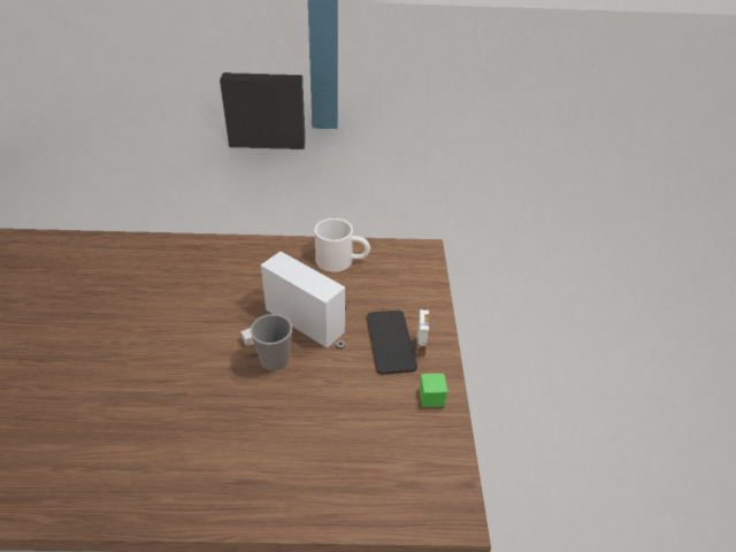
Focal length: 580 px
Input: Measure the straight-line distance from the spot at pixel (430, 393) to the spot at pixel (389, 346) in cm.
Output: 13.4
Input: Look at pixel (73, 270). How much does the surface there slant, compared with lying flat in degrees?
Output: 0
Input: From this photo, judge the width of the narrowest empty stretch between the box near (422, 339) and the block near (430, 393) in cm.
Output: 6.7
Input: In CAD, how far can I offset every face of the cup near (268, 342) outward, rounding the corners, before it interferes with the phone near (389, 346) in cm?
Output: 14.2
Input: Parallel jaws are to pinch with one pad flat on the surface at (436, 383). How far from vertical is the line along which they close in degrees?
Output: 0
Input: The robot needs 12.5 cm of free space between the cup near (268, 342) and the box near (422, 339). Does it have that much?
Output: yep
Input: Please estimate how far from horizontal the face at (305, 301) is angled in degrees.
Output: 90
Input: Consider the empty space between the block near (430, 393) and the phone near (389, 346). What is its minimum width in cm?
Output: 3.4
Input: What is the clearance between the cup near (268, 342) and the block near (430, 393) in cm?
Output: 21.7
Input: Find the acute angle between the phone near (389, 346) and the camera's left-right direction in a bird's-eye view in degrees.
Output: 82
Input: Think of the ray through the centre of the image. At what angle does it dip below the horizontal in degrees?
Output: 41
